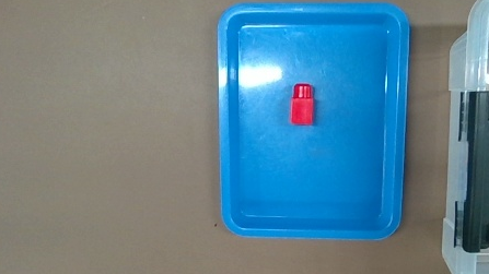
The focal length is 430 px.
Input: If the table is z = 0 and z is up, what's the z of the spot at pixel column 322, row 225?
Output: Its height is 1.6 centimeters.
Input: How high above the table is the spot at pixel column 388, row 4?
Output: It's 2.8 centimeters up.
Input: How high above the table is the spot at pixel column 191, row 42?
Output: It's 0.0 centimeters up.
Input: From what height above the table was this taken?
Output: The camera is at 63.6 centimeters.
